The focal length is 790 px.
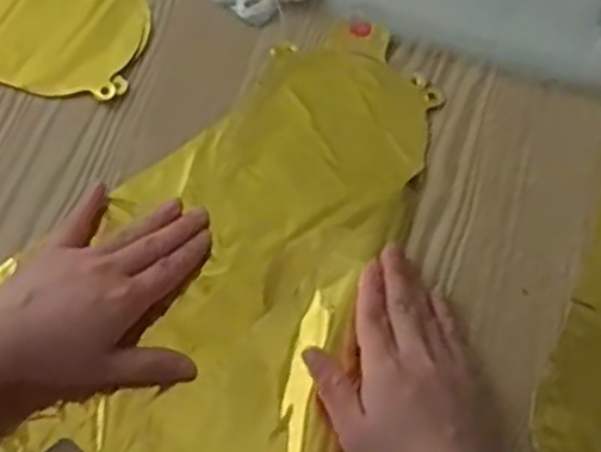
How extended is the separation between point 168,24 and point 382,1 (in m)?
0.155

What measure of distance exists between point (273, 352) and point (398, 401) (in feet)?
0.266

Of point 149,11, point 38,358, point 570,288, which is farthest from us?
point 149,11

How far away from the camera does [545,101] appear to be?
56.1 centimetres

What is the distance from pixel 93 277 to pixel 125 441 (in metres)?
0.095

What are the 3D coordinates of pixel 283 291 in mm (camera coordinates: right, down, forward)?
(-11, 40, 479)

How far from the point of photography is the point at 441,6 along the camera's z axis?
1.927ft

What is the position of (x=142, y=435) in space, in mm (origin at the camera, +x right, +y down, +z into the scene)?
(-90, 120, 439)

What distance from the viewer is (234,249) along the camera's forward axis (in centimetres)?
49.3

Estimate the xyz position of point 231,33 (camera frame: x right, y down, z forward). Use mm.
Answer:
(-49, -134, 554)

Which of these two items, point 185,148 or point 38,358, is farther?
point 185,148

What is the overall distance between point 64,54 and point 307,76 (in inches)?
6.61

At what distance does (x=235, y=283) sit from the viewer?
484mm

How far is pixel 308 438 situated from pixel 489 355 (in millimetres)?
124

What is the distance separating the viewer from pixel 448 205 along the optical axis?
518mm

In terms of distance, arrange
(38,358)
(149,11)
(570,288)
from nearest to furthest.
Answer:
(38,358)
(570,288)
(149,11)

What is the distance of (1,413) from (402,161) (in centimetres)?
29.6

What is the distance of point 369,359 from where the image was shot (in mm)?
438

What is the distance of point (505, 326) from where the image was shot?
490 millimetres

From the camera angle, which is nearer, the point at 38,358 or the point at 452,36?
the point at 38,358

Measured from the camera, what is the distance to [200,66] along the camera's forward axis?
54.1cm

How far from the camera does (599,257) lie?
0.524 m

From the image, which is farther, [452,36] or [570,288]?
[452,36]
